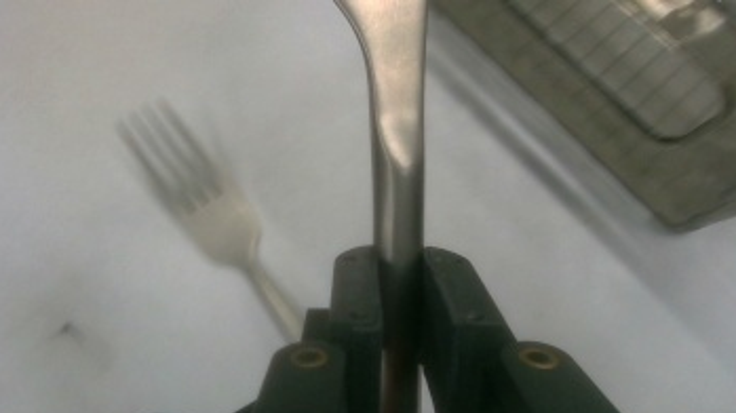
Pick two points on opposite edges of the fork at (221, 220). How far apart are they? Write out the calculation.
True span: about 2.5 cm
Endpoints: (192, 240), (248, 203)
Span in pixels = sqrt((248 - 192)^2 + (240 - 203)^2) = 67 px
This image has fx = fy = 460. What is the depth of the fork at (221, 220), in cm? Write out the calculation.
Distance from the camera = focal length * true span / span in pixels = 460 * 2.5 / 67 = 17.2 cm
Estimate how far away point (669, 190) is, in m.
0.165
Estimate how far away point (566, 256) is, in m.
0.179
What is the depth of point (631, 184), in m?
0.178
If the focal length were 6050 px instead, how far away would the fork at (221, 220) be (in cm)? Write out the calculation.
Distance from the camera = focal length * true span / span in pixels = 6050 * 2.5 / 67 = 225.7 cm
